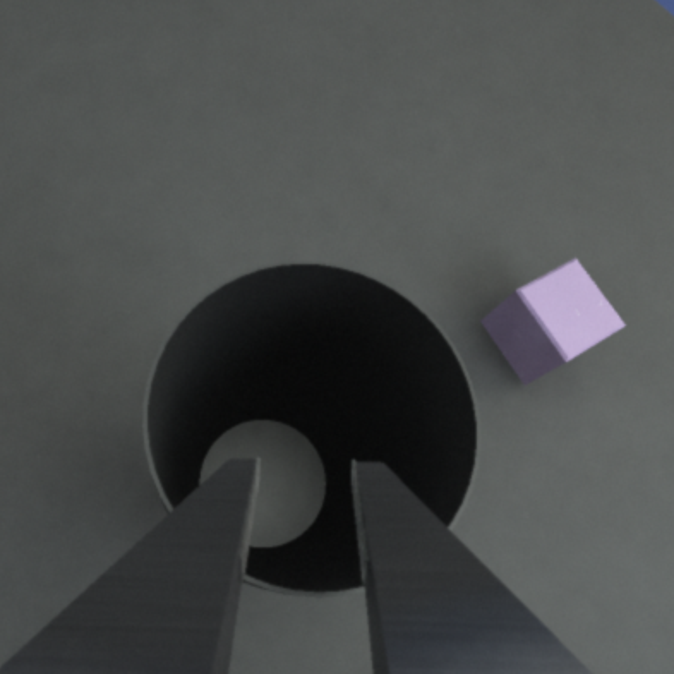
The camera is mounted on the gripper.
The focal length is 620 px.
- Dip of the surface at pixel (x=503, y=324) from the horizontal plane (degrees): 90
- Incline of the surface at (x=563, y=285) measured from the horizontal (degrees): 0
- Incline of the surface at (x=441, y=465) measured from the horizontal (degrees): 89
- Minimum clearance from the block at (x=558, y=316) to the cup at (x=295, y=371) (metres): 0.102
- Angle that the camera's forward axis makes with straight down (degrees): 25
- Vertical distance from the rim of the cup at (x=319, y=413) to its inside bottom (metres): 0.124
